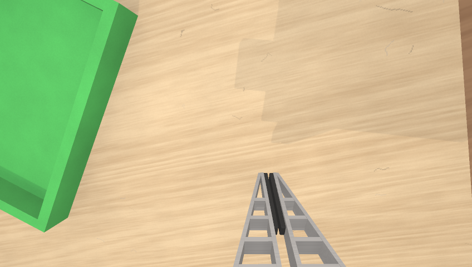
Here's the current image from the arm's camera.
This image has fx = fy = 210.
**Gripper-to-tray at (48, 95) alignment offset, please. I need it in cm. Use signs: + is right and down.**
[-16.2, -3.1]

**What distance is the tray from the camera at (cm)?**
16.1

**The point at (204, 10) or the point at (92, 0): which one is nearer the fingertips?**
point at (204, 10)

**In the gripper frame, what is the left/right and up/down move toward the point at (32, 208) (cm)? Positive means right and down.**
[-17.8, +4.7]

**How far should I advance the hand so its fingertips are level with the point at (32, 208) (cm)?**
1.6

